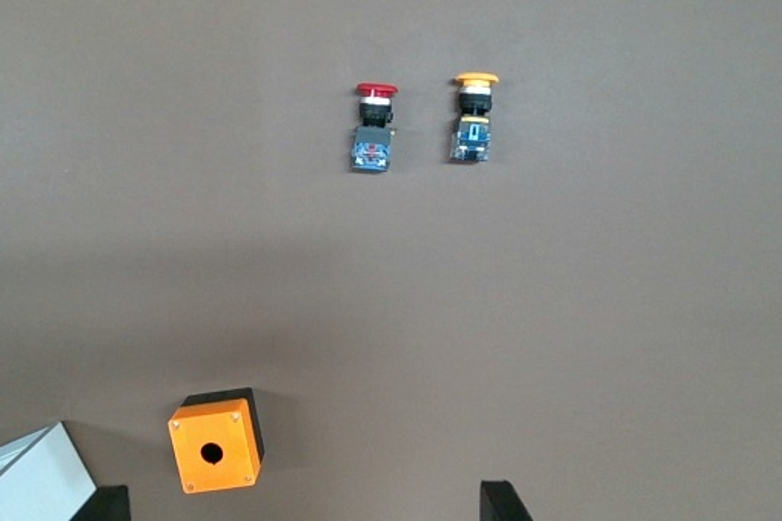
<question>What side-to-side motion aligns the claw with the orange box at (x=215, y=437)?</question>
<answer>The lateral move that lines the hand up with the orange box is 10.9 cm to the left.</answer>
<question>In gripper-forward terms, how far away is the orange box from the tips?</question>
<answer>The along-axis distance from the fingertips to the orange box works out to 39.3 cm.</answer>
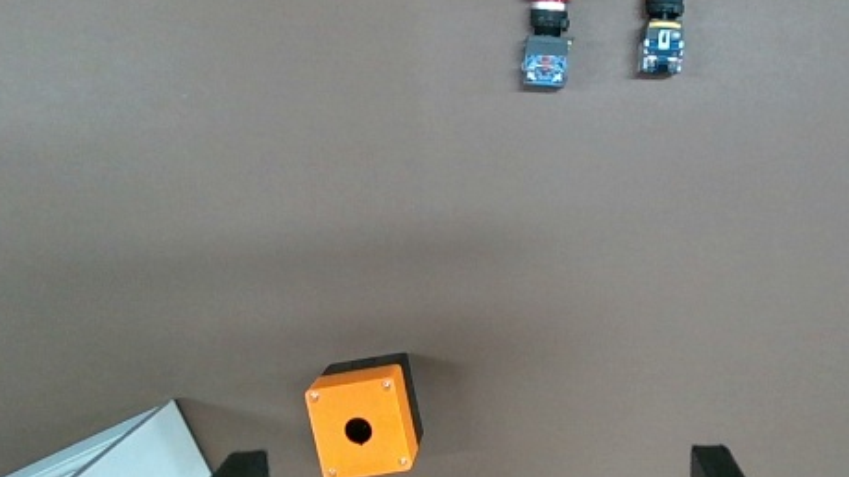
<question>What side-to-side motion aligns the claw with the orange box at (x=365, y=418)?</question>
<answer>The lateral move that lines the hand up with the orange box is 11.3 cm to the left.</answer>
<question>In gripper-forward terms, how far away is the orange box from the tips?</question>
<answer>The along-axis distance from the fingertips to the orange box works out to 38.3 cm.</answer>
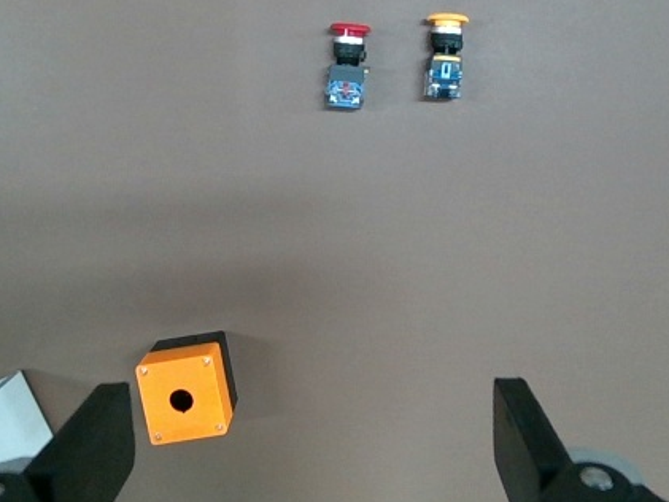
<question>What side-to-side motion aligns the claw with the orange box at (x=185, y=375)?</question>
<answer>The lateral move that lines the hand up with the orange box is 14.0 cm to the left.</answer>
<question>In gripper-forward terms, how far away is the orange box from the tips?</question>
<answer>The along-axis distance from the fingertips to the orange box works out to 38.1 cm.</answer>
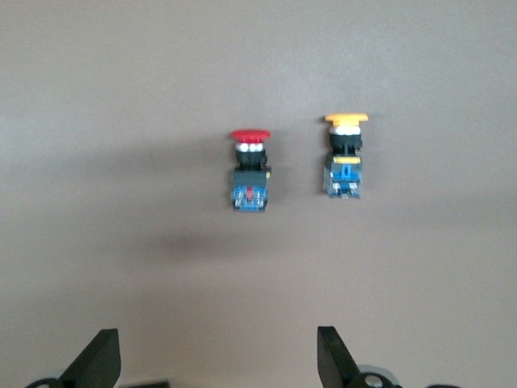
<question>What side-to-side motion aligns the claw with the red-capped button?</question>
<answer>The lateral move that lines the hand up with the red-capped button is 1.5 cm to the right.</answer>
<question>In gripper-forward terms, how far away is the red-capped button from the tips?</question>
<answer>The along-axis distance from the fingertips to the red-capped button works out to 17.0 cm.</answer>
